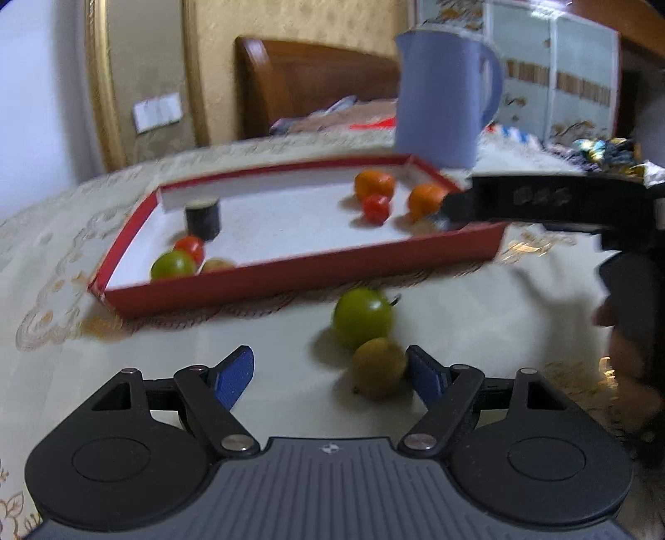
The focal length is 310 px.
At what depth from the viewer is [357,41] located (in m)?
1.683

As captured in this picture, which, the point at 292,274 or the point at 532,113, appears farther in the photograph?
the point at 532,113

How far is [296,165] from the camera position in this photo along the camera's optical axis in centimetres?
34.3

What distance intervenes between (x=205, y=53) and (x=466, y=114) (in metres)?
0.990

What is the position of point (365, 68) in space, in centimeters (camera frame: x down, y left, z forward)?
(-137.8, -24.4, 173.0)

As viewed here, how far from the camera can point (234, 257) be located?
24.8 centimetres

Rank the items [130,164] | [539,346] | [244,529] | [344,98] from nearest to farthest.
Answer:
1. [244,529]
2. [539,346]
3. [130,164]
4. [344,98]

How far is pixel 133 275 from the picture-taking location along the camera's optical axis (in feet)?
0.736

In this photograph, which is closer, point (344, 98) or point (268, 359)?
point (268, 359)

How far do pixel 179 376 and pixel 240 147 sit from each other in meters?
0.575

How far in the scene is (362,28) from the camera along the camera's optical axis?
5.535ft

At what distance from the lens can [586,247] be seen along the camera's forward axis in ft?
0.834

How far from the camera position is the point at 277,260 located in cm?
18.6

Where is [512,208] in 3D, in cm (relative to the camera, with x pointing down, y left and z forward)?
(-2.7, -7.2, 10.6)

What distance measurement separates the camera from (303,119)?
3.980 ft

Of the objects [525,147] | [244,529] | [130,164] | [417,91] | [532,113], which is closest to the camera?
[244,529]

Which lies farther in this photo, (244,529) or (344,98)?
(344,98)

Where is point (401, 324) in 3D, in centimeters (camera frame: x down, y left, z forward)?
(3.0, -4.4, 18.6)

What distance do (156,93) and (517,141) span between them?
42.34 inches

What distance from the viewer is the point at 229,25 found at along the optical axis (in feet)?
2.905

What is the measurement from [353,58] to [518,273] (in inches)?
75.76

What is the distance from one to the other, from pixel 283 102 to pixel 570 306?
4.191 ft

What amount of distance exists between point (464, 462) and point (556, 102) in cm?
375.7
